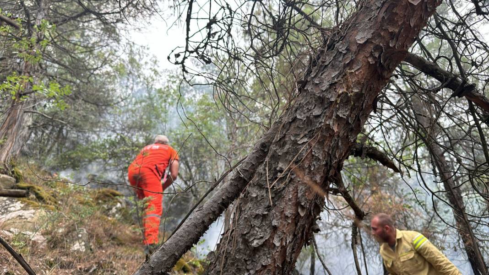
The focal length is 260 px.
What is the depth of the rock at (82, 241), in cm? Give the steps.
Endpoints: (81, 227), (81, 251)
Real span: about 30.1 cm
Span in the image = 251 - 227 = 24 px
Depth = focal length * real span / span in the image = 260 * 30.1 / 24 = 326.1 cm
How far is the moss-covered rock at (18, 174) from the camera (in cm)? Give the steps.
Endpoints: (13, 167), (22, 182)
Real span: about 29.8 cm
Span in the image = sqrt((22 - 13)^2 + (182 - 167)^2) = 17 px
Depth = focal length * real span / span in the image = 260 * 29.8 / 17 = 455.8 cm
